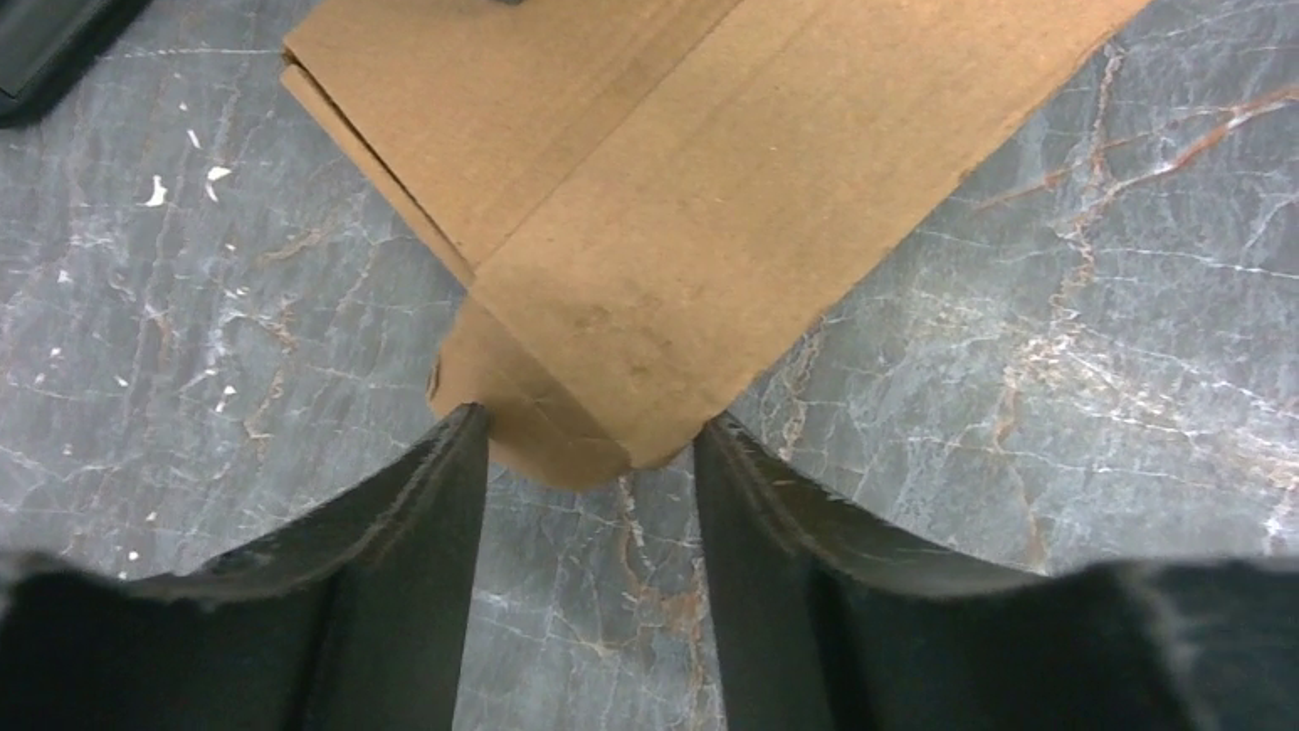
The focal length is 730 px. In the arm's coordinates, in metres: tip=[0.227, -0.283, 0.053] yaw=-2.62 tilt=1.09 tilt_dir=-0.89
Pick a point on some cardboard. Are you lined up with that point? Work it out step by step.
Cardboard: at (667, 141)
Spot straight below the gripper: (588, 420)
Gap right in the image: about 0.020 m
Gap up in the image: about 0.052 m
Image right, in the arm's axes = (cos(yaw), sin(yaw)) = (cos(-2.62), sin(-2.62)) = (-0.867, -0.498)
Image up, in the arm's axes = (-sin(yaw), cos(yaw)) = (0.498, -0.867)
Move = gap right * image right + gap up * image up = 0.020 * (-0.867, -0.498) + 0.052 * (0.498, -0.867) = (0.009, -0.055) m
Goal = tip + move = (0.227, -0.283) + (0.009, -0.055) = (0.236, -0.338) m
Distance to move = sqrt(0.009^2 + (-0.055)^2) = 0.056 m
Lined up (within 0.02 m)? 0.056 >= 0.02, so no
